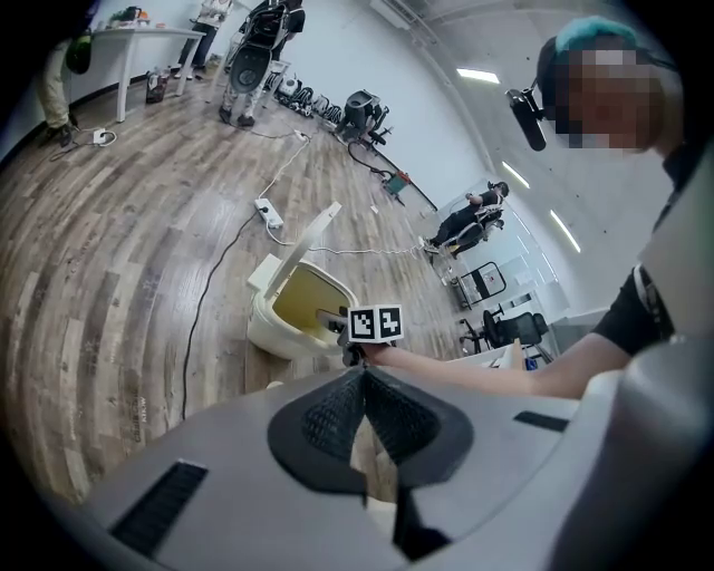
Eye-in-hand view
Q1. Camera distance of the bin at (292, 308)?
A1. 0.6 meters

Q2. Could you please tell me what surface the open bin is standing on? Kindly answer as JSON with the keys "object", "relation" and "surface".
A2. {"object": "open bin", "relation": "on", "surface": "wood-look floor"}

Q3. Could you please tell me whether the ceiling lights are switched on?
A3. Yes, the ceiling lights are switched on.

Q4. Give me the range from the camera to the spot at (365, 286).
A4. 1.2 meters

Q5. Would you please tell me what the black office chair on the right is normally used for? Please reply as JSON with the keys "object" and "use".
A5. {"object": "black office chair", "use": "sitting on, usually while working at a desk"}

Q6. What's the depth to the power strip at (268, 213)?
A6. 0.9 meters

